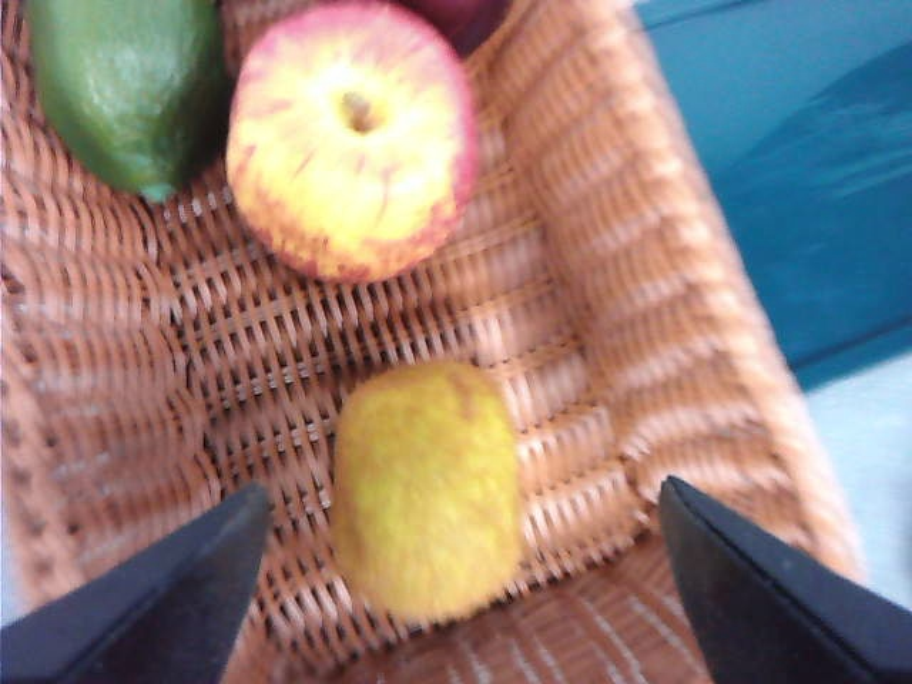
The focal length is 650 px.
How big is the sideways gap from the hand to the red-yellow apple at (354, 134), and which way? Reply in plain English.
Probably 2.9 cm to the left.

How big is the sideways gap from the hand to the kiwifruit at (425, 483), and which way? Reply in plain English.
Probably 1.1 cm to the left.

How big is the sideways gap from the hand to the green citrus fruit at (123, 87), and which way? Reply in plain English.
Probably 9.6 cm to the left.

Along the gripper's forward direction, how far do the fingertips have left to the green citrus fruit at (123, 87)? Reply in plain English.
Something like 8.8 cm.

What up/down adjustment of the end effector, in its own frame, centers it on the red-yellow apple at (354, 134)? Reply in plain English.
It's 6.3 cm up.

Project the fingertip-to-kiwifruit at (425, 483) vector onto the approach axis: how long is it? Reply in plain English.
Roughly 3.5 cm ahead of the tips.

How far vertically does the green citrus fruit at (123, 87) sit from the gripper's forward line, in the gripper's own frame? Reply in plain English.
Move 7.4 cm up.

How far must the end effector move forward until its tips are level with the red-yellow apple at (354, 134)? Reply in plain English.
6.7 cm along the approach axis.

